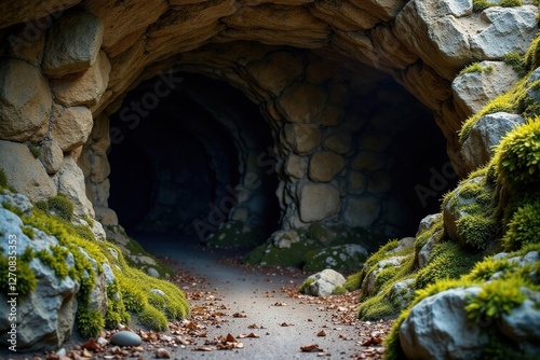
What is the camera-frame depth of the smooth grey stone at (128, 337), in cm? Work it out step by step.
Opposite edges: (110, 339), (141, 339)
Real size across the view ≈ 32.6 cm
Size in the image = 141 - 110 = 31 px
Focal length ≈ 600 px
Depth = focal length × real size / size in the image = 600 × 32.6 / 31 = 631.0 cm
